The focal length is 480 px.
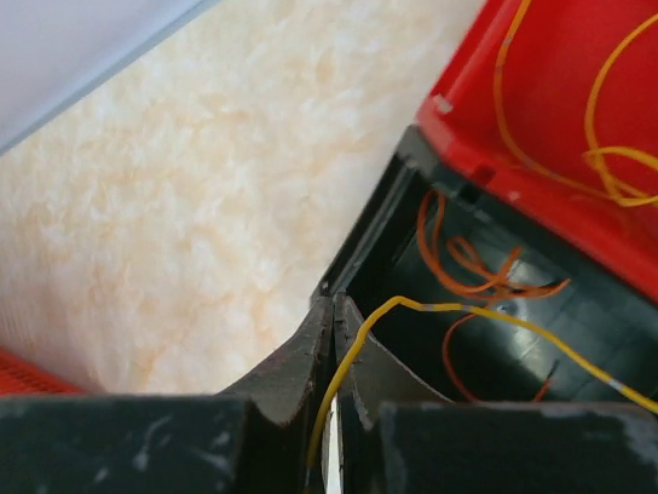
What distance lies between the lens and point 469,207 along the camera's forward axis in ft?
0.59

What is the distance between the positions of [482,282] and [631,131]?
0.10 meters

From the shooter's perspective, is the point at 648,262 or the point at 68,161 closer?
the point at 648,262

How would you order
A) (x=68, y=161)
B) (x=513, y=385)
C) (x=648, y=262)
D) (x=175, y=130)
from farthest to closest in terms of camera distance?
(x=68, y=161), (x=175, y=130), (x=513, y=385), (x=648, y=262)

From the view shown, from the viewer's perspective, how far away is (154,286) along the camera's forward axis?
41.3cm

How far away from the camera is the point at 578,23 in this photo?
21.6 cm

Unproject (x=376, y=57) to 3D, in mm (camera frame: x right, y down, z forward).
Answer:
(28, -112, 277)

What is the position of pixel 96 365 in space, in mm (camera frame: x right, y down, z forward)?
(-231, 117, 477)

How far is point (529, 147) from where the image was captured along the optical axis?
0.774ft

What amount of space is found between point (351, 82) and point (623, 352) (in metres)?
0.21

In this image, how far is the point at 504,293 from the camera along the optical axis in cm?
24.9

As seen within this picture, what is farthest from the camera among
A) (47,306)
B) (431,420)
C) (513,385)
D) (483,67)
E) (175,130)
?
(47,306)

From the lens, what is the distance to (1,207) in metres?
0.54

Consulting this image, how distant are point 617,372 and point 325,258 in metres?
0.18

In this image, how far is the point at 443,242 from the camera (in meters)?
0.26

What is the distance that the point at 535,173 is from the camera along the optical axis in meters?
0.18

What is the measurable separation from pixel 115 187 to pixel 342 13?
0.26 metres

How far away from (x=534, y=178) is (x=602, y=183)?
0.07 meters

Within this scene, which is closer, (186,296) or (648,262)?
(648,262)

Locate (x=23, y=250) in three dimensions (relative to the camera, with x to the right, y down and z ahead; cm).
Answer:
(-33.1, 0.3, 52.3)

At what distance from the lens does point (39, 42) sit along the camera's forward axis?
1.201 feet

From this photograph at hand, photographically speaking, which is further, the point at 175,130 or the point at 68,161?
the point at 68,161
